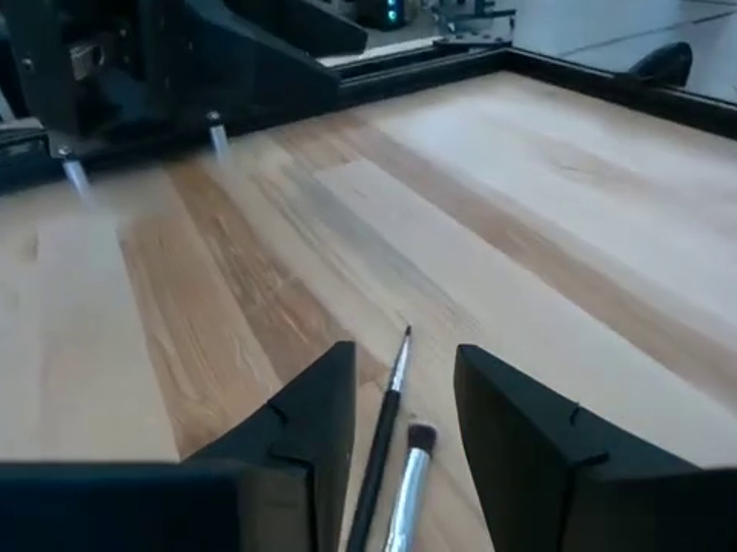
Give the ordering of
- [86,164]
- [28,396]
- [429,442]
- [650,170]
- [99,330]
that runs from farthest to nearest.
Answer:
[86,164] → [650,170] → [99,330] → [28,396] → [429,442]

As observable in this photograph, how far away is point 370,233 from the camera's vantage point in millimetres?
282

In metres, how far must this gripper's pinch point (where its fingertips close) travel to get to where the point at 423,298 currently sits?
0.127

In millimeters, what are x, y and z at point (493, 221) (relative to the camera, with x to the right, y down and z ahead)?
(71, -31, 286)

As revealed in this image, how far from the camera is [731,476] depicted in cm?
3.8

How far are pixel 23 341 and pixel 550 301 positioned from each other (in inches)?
9.54

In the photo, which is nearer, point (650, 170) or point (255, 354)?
point (255, 354)

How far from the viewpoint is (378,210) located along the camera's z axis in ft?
0.993

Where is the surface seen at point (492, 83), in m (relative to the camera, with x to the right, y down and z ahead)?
(0.122, -0.191, 0.496)

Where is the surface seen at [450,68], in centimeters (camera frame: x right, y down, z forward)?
(8.1, -20.6, 49.7)

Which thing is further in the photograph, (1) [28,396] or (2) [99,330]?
(2) [99,330]

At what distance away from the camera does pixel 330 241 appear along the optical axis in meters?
0.278

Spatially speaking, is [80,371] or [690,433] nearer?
[690,433]

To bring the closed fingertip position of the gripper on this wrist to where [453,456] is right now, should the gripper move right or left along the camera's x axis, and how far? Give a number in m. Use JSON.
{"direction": "right", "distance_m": 0.020}

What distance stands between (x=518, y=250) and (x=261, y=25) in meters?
0.174

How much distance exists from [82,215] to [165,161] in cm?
8.3

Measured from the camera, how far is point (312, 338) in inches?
8.56

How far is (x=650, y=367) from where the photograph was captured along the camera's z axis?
0.195m

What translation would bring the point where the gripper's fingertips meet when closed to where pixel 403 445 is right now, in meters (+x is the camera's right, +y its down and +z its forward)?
(0.003, 0.039, 0.063)

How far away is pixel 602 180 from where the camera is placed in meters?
0.321

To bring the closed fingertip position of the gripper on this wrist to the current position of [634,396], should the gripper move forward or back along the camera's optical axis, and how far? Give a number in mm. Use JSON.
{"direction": "forward", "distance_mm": 75}

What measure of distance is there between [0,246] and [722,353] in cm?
37.7

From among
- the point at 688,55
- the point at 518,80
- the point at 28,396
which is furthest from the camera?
the point at 518,80

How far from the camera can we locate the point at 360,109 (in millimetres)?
454

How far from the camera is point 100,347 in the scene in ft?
0.718

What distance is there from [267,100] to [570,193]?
195mm

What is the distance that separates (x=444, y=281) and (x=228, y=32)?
14.3 cm
